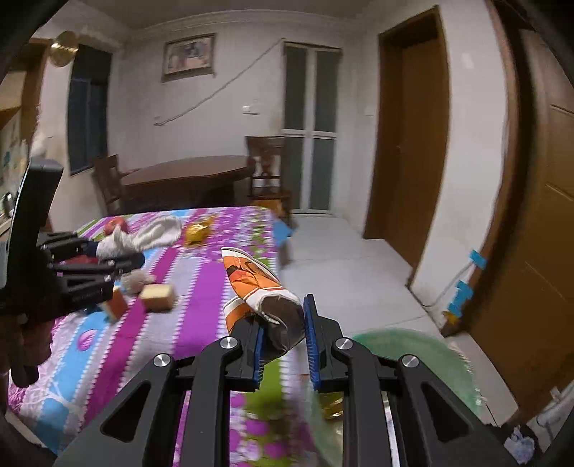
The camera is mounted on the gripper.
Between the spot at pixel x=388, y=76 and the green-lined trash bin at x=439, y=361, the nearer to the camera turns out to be the green-lined trash bin at x=439, y=361.
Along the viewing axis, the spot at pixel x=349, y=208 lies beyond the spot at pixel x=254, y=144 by 0.44 m.
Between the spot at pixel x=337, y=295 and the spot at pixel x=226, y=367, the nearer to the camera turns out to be the spot at pixel x=226, y=367.
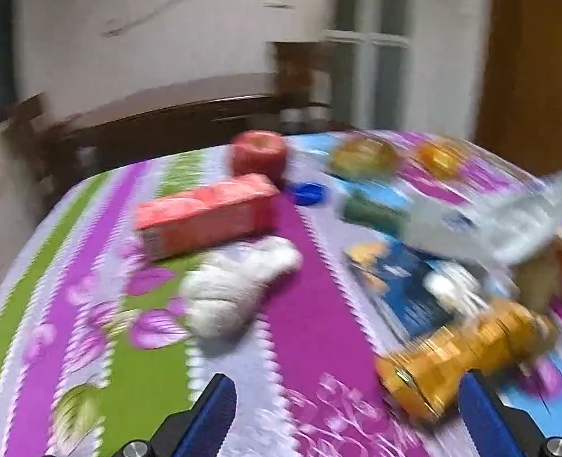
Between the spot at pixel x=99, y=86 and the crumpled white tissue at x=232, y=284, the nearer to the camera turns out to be the crumpled white tissue at x=232, y=284.
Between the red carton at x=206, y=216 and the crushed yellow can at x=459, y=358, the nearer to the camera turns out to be the crushed yellow can.
